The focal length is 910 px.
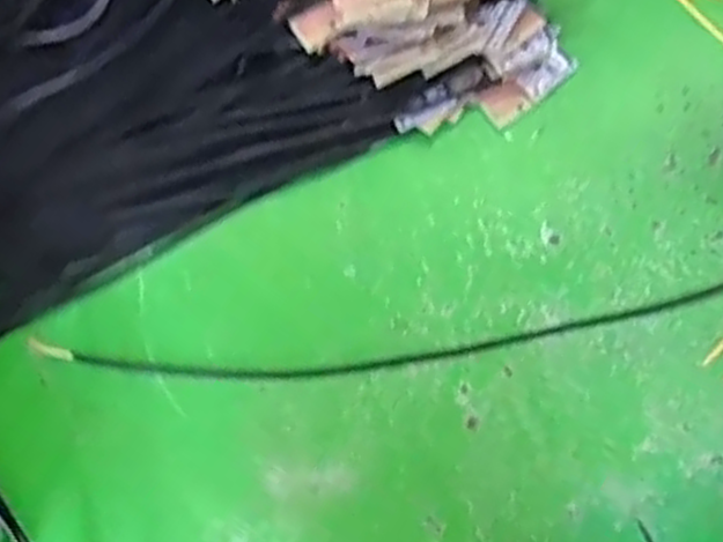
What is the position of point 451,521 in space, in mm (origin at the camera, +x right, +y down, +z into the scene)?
(33, 93, 333)

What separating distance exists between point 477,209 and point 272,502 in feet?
0.444

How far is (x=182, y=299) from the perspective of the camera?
13.83 inches

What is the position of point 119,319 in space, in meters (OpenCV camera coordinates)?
(-0.092, 0.019, 0.352)

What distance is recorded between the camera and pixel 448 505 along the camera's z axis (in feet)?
1.096

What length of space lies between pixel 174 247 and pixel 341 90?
8.8cm

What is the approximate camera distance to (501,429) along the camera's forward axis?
0.339 meters

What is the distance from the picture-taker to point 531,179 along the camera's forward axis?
35.8 cm

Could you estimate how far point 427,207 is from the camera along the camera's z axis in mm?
359

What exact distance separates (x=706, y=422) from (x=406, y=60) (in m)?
0.176

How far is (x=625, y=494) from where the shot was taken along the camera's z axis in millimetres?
333

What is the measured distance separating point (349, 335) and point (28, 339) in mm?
121

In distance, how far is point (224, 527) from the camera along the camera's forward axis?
0.336 m

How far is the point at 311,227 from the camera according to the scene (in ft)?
1.165

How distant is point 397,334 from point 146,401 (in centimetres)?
9.8

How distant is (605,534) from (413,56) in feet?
0.623

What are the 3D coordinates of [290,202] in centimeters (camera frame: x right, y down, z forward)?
(-2.7, -2.6, 35.7)

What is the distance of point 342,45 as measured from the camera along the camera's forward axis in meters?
0.340
